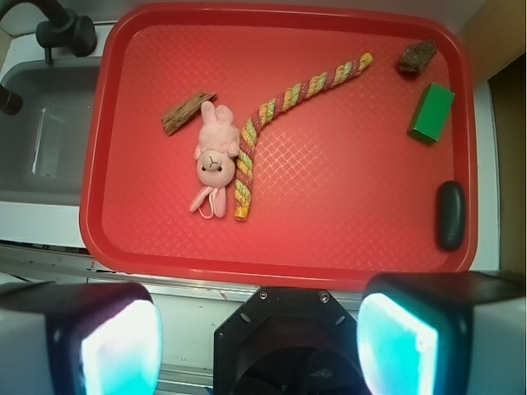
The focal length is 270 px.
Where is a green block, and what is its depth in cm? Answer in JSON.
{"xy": [433, 112], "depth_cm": 27.7}
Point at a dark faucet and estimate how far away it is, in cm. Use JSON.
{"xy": [62, 29], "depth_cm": 27.4}
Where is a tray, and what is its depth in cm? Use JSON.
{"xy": [345, 238], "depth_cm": 27.8}
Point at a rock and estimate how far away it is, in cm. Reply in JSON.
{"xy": [417, 57], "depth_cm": 27.6}
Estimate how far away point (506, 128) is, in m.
0.273
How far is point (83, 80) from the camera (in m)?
0.304
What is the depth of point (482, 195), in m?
0.283
